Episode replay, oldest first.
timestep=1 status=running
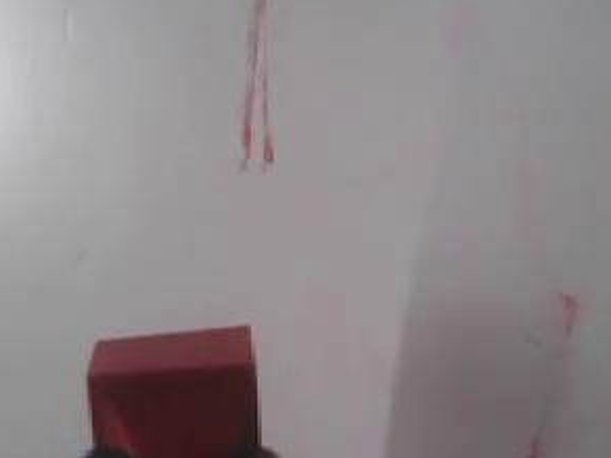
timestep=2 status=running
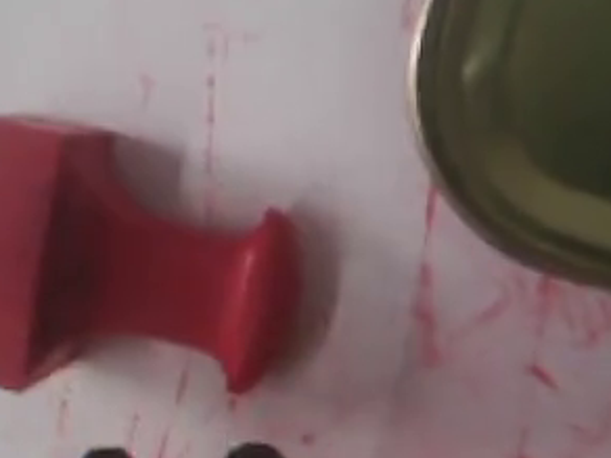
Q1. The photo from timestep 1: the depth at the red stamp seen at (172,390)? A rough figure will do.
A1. 11 centimetres

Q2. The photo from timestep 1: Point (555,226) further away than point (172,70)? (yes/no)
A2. no

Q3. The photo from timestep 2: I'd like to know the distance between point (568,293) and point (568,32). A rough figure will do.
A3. 4 centimetres

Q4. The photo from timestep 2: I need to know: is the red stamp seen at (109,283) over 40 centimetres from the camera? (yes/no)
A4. no

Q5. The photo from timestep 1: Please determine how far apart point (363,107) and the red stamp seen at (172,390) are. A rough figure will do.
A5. 7 centimetres

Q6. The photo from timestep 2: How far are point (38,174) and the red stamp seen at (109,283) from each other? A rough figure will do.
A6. 2 centimetres

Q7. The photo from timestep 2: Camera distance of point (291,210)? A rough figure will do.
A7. 16 centimetres

